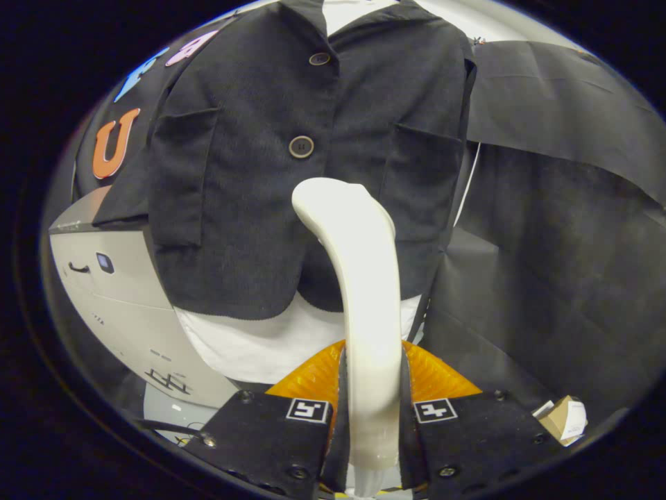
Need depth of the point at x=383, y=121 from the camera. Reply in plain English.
Relative to the camera, the point at x=383, y=121 sits at a depth of 18.7 cm.
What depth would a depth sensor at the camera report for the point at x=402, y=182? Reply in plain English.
The picture puts the point at x=402, y=182 at a depth of 21.8 cm.
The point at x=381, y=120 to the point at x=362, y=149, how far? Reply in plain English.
The point at x=362, y=149 lies at a distance from the point at x=381, y=120 of about 4.2 cm.
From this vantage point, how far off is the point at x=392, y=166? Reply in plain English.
The camera is separated from the point at x=392, y=166 by 21.0 cm.
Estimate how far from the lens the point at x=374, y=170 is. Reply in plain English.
In camera coordinates, the point at x=374, y=170 has a depth of 20.8 cm.
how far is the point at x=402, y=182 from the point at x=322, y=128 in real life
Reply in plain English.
The distance of the point at x=322, y=128 from the point at x=402, y=182 is about 10.4 cm.
